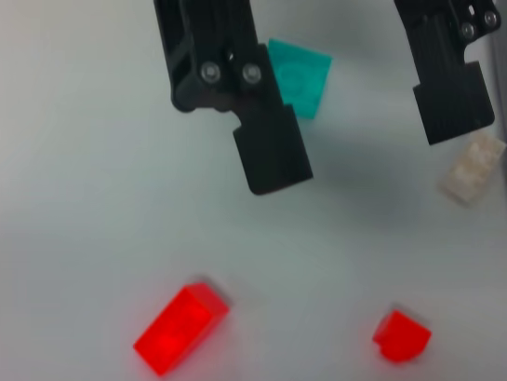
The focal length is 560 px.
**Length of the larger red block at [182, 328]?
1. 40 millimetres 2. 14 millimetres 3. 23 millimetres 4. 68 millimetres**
1

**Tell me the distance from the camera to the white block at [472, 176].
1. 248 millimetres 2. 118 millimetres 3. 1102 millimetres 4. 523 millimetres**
1

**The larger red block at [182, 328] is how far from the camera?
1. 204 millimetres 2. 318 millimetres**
1

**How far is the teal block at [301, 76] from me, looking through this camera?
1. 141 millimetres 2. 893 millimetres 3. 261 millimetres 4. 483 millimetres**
3

